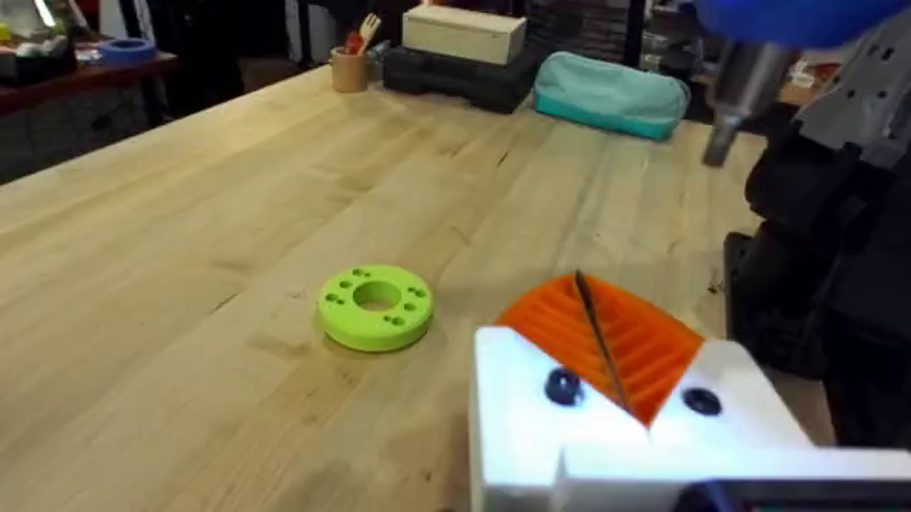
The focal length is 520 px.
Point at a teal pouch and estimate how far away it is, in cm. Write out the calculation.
Location: (612, 93)
Opposite edges: (536, 79), (685, 114)
Size in pixels = sqrt((685 - 536)^2 + (114 - 79)^2) = 153 px
Real size: about 25.9 cm
Distance from the camera = focal length * real size / size in pixels = 520 * 25.9 / 153 = 88.0 cm
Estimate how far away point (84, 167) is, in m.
0.637
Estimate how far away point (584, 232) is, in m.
0.606
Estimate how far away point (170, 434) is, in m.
0.348
